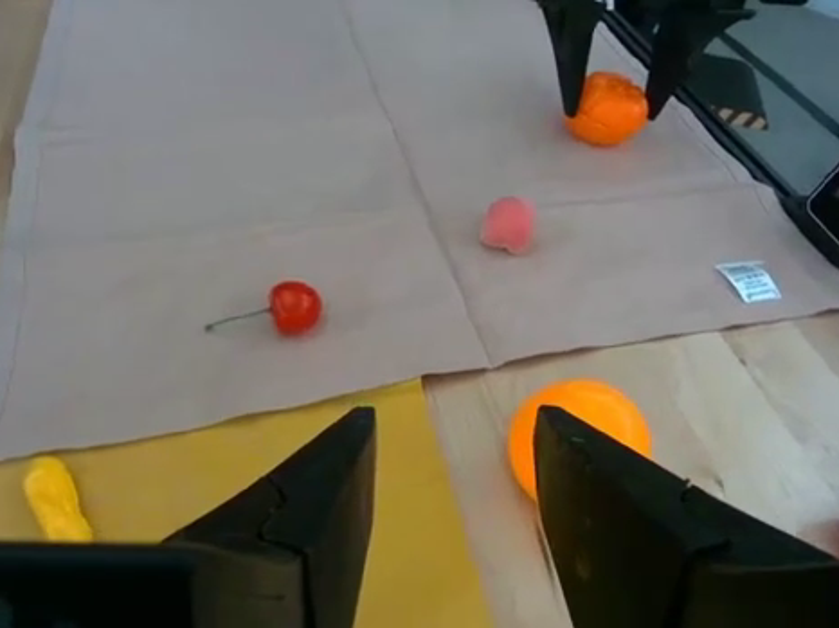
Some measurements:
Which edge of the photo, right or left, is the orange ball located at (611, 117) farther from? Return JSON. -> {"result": "left"}
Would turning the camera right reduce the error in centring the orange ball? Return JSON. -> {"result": "yes"}
